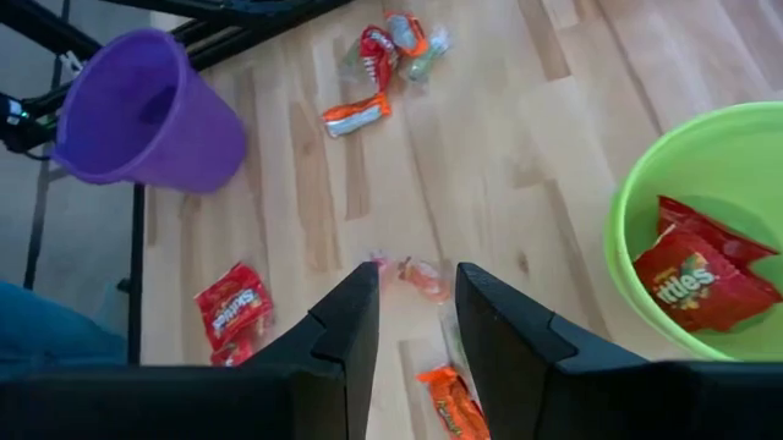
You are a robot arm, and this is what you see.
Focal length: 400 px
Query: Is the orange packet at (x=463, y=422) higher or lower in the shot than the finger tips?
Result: The orange packet at (x=463, y=422) is lower in the shot.
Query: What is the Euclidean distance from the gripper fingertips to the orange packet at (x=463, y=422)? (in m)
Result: My estimate: 0.258 metres.
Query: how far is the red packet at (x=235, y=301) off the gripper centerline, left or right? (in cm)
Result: Close to 17.6 centimetres left.
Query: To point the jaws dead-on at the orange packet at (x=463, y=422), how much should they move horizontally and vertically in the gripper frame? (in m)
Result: Move the gripper 0.048 metres right and 0.210 metres down.
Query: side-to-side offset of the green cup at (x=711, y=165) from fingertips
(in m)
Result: For the green cup at (x=711, y=165): 0.212 metres right.
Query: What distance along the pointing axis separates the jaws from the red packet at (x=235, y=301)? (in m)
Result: I'd say 0.271 metres.
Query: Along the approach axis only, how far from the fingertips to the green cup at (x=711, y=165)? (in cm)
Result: The green cup at (x=711, y=165) is 17.2 centimetres ahead.
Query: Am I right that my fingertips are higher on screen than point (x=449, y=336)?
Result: Yes.
